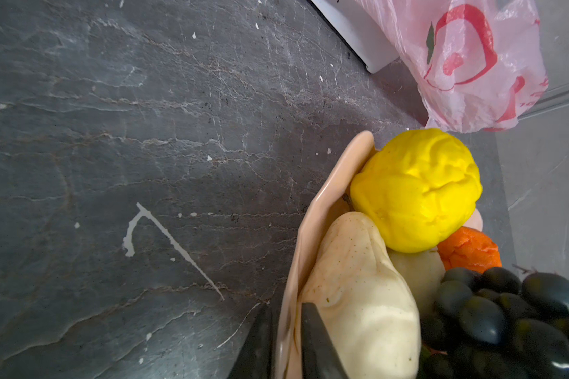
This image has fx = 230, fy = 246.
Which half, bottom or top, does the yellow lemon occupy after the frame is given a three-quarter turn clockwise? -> top
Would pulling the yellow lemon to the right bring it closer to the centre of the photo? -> no
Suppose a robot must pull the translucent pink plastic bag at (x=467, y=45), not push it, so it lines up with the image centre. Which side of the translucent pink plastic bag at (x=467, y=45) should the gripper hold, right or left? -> left
